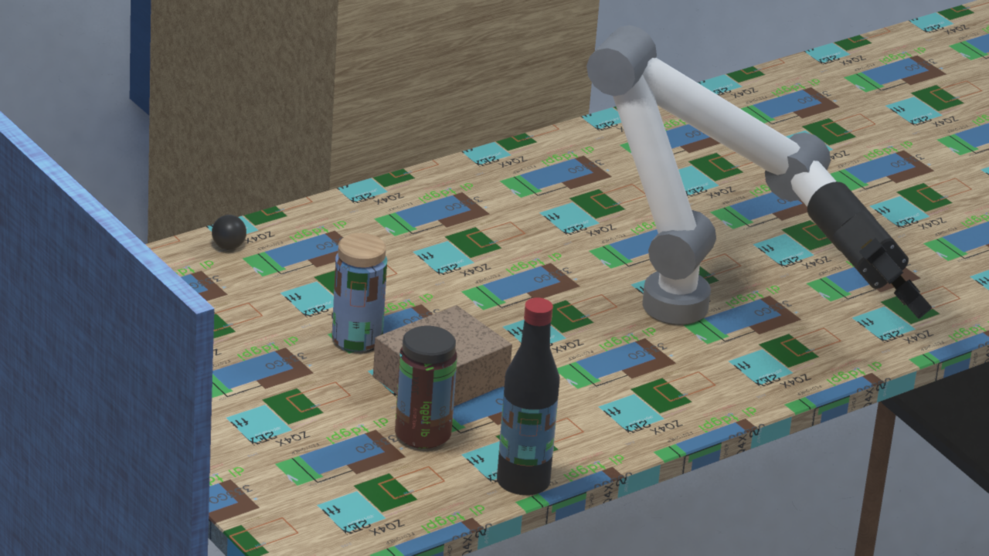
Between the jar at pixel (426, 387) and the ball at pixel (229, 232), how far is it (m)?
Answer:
0.46
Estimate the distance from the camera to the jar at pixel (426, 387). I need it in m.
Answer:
3.70
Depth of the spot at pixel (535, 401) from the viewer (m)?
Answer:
3.62
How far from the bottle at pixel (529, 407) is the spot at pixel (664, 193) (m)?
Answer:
0.42
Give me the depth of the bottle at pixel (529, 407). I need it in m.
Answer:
3.62
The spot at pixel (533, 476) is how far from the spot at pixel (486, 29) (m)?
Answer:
1.61
